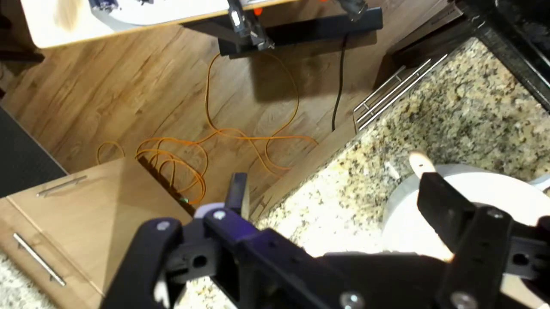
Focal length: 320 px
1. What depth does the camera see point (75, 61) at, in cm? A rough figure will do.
161 cm
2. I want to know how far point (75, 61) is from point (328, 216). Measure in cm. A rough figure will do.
163 cm
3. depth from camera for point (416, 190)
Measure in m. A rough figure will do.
0.45 m
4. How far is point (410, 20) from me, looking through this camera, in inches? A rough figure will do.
49 in
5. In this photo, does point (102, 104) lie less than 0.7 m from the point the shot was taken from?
no
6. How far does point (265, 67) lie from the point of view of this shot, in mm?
1417 mm
